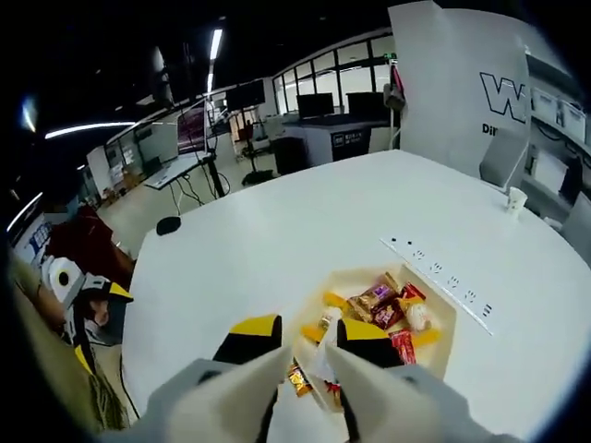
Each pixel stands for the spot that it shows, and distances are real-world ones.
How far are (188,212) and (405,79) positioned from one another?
8.718ft

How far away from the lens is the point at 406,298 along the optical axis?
0.23 meters

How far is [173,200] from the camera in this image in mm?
2777

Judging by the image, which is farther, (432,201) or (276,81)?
(276,81)

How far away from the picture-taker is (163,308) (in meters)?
0.27

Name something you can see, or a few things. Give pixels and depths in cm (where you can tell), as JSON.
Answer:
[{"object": "paper cup", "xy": [517, 198]}, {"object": "white snack packet", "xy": [320, 363], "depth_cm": 17.0}, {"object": "white power strip", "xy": [441, 278], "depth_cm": 26.1}, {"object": "tray", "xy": [355, 281], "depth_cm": 27.0}]

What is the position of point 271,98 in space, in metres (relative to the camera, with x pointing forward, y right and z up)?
(4.865, -1.073, 4.060)

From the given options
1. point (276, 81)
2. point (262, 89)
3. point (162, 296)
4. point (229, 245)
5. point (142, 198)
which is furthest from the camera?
point (276, 81)

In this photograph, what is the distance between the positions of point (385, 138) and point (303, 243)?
2356mm

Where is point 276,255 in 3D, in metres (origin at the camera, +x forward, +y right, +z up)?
(0.362, -0.056, -0.045)

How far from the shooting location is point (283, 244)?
0.39 m

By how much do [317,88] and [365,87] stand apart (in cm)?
156.4

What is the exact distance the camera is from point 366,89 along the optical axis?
9.304ft

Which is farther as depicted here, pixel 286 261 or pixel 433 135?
pixel 433 135

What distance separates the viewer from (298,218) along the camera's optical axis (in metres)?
0.45

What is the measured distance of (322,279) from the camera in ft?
1.00

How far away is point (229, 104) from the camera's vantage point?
1.97 meters

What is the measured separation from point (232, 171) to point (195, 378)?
387.6cm
